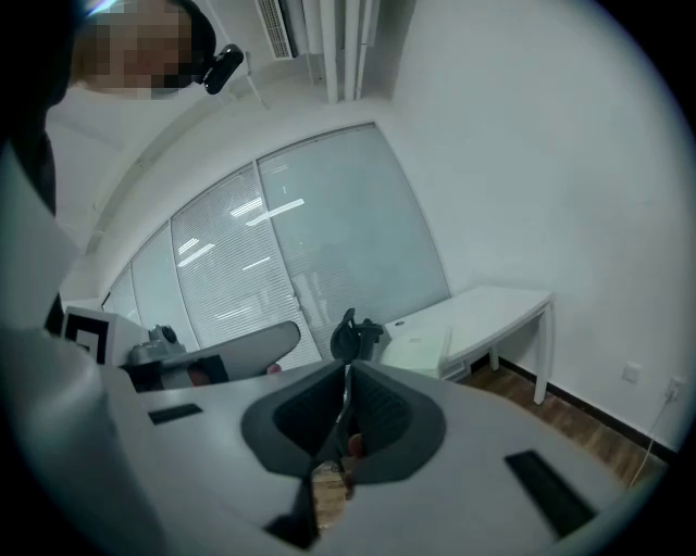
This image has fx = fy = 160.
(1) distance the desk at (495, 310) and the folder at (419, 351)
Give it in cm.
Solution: The vector from the desk at (495, 310) to the folder at (419, 351) has a length of 48.8 centimetres.
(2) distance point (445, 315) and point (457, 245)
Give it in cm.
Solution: The vector from point (445, 315) to point (457, 245) has a length of 62.7 centimetres.
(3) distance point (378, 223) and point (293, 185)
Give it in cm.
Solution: The vector from point (378, 223) to point (293, 185) has a length of 72.3 centimetres.
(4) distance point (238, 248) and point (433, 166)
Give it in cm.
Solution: The vector from point (238, 248) to point (433, 166) has a length of 168.0 centimetres.
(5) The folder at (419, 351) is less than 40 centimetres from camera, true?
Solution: No.
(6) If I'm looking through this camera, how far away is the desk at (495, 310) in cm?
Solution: The desk at (495, 310) is at a depth of 64.7 centimetres.
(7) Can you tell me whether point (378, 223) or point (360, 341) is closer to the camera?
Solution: Depth-wise, of point (378, 223) and point (360, 341), the nearer is point (360, 341).
